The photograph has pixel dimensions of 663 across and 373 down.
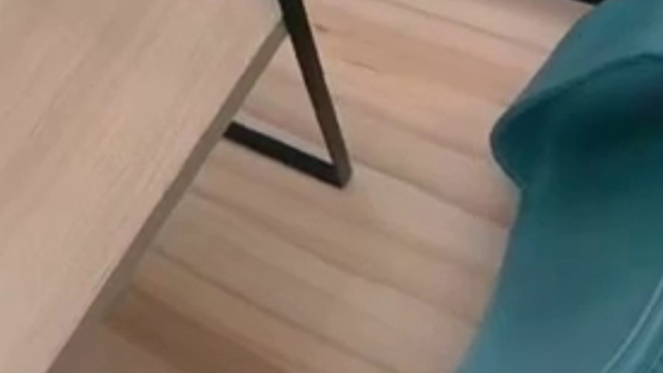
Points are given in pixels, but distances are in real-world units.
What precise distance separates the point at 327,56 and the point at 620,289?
22.7cm

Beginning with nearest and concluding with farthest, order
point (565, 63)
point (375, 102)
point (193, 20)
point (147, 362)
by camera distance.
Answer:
point (193, 20) < point (565, 63) < point (147, 362) < point (375, 102)

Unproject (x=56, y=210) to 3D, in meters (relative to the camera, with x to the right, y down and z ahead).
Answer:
(-0.100, 0.008, 0.271)

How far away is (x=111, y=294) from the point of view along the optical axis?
26.2cm

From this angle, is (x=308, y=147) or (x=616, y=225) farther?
(x=308, y=147)

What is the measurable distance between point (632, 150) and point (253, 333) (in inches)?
7.39

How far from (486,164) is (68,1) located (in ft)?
0.71

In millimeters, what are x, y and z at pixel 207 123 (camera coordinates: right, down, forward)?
(-45, -22, 277)

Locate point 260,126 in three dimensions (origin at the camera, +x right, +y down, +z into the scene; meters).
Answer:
(-0.041, -0.033, 0.442)

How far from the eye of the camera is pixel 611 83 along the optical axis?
347mm

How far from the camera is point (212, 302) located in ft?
1.31

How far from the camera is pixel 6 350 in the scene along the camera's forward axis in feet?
0.82

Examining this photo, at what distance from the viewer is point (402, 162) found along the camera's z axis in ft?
1.37

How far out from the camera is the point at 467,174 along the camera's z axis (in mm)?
407

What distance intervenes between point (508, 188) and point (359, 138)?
0.08m

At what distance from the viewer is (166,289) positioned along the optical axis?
0.41 meters

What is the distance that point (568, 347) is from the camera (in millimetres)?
276

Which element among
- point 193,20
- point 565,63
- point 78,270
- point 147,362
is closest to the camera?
point 78,270

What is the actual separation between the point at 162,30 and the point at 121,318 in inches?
6.91

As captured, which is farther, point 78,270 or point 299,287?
point 299,287

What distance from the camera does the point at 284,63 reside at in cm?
45.9

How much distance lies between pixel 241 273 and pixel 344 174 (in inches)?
2.89
